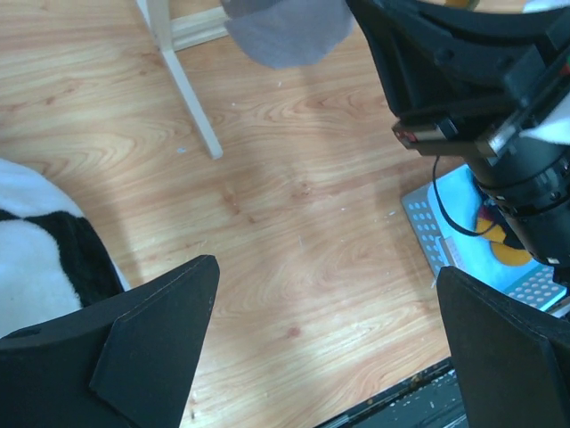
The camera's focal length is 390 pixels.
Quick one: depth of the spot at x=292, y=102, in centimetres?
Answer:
~48.5 centimetres.
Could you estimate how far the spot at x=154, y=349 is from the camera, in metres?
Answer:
~0.101 metres.
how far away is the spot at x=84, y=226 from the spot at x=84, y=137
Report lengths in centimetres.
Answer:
~13.5 centimetres.
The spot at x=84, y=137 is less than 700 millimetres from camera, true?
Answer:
Yes.
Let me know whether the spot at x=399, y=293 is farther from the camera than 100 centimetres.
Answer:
No.
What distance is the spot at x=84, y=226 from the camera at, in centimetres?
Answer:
~33.8 centimetres.
